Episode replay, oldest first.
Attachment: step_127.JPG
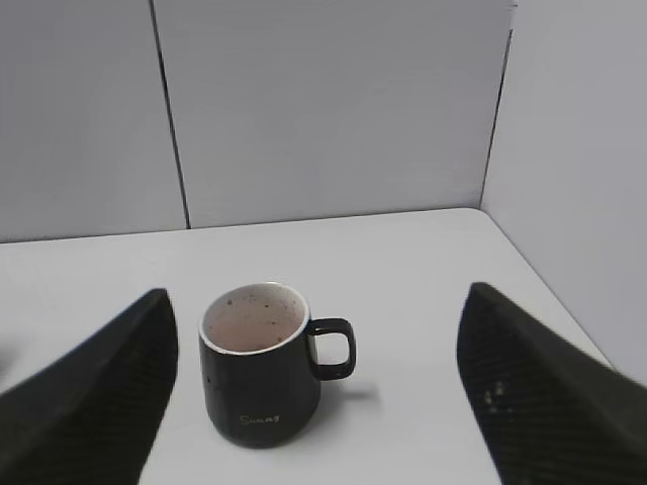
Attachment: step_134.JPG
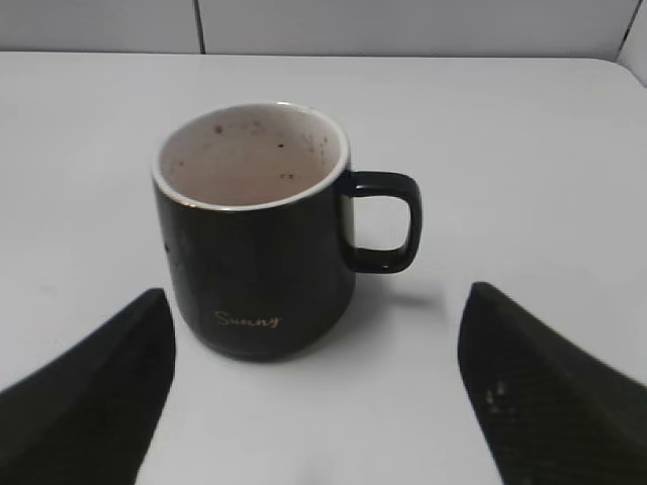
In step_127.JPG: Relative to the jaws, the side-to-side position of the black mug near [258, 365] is 1.5 inches left.
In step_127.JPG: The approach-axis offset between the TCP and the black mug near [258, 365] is 6.2 inches.
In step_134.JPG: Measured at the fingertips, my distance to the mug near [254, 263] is 2.8 inches.
